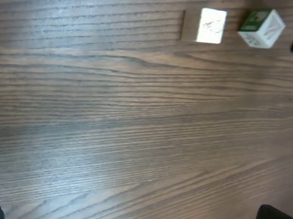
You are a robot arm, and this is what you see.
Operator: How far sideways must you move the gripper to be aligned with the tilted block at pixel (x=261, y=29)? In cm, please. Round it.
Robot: For the tilted block at pixel (x=261, y=29): 15 centimeters to the right.
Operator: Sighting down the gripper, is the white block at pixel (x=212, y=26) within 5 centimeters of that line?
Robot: no
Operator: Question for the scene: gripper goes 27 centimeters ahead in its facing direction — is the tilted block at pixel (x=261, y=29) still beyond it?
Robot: no
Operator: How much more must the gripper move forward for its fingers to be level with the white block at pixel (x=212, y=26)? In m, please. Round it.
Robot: Roughly 0.18 meters ahead of the tips.
